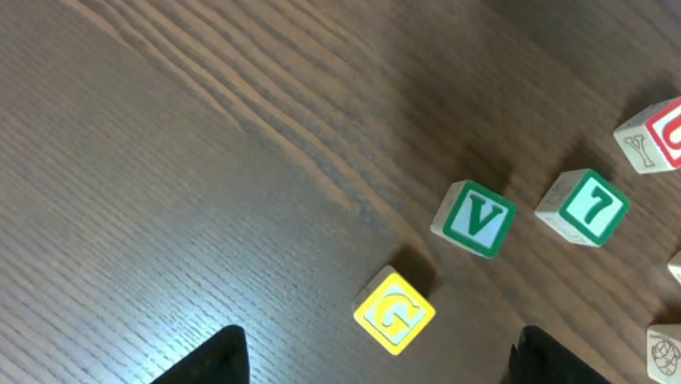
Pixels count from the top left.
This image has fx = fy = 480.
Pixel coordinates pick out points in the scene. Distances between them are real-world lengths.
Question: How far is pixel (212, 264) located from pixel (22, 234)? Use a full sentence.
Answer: Taking depth into account, pixel (212, 264) and pixel (22, 234) are 9.9 cm apart.

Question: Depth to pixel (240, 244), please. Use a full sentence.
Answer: Along the camera's viewing axis, pixel (240, 244) is 26.2 cm out.

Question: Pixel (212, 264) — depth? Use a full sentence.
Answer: From the look of it, pixel (212, 264) is 26.2 cm from the camera.

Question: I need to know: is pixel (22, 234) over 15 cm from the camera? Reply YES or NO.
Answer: YES

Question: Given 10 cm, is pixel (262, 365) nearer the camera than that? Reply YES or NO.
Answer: NO

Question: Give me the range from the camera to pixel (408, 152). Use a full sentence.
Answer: The z-distance from the camera to pixel (408, 152) is 26.4 cm.

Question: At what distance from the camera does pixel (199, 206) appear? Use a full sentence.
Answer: The distance between the lens and pixel (199, 206) is 26.3 cm.

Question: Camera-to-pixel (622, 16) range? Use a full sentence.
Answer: In camera coordinates, pixel (622, 16) has a depth of 26.8 cm.

